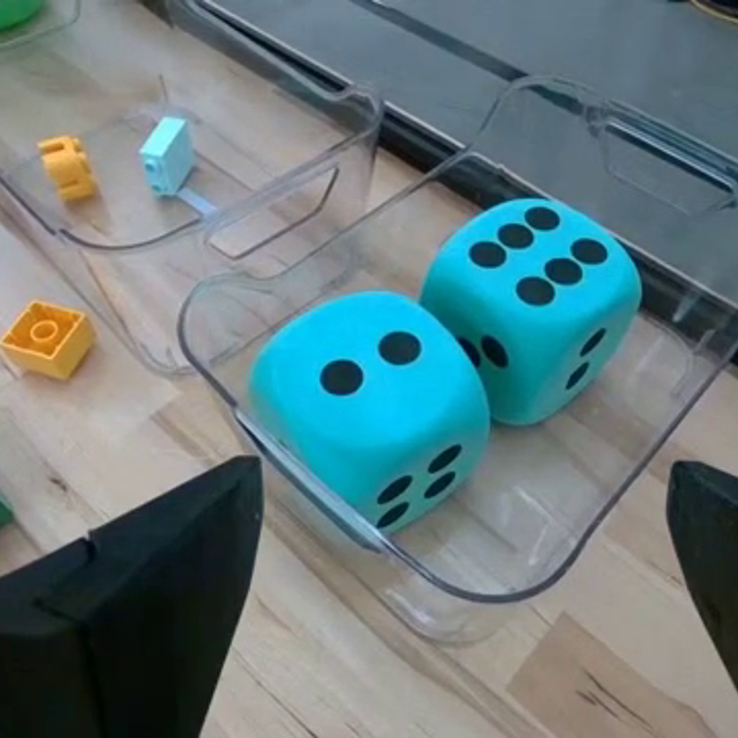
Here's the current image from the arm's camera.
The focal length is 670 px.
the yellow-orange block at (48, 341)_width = 4 centimeters
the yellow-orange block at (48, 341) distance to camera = 35 centimeters
